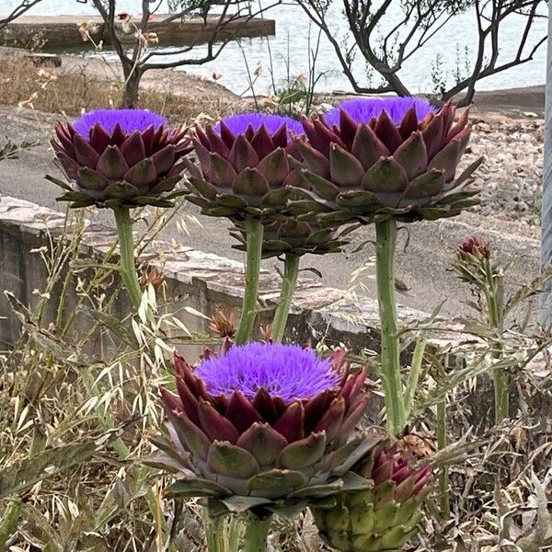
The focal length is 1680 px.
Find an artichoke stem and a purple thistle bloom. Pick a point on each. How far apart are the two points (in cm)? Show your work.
Artichoke stem: pixel (388, 325), depth ≈ 139.8 cm
Purple thistle bloom: pixel (269, 371), depth ≈ 107.8 cm
Difference across the image ≈ 10.0 cm
Depth difference = 139.8 - 107.8 = 32.0 cm
Total distance = sqrt(difference across the image^2 + depth difference^2) = sqrt(10.0^2 + 32.0^2) = 33.5 cm
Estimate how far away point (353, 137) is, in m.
1.338
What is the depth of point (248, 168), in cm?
139.6
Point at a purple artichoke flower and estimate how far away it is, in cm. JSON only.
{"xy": [262, 427], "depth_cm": 106.3}
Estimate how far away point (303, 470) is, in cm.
108.1
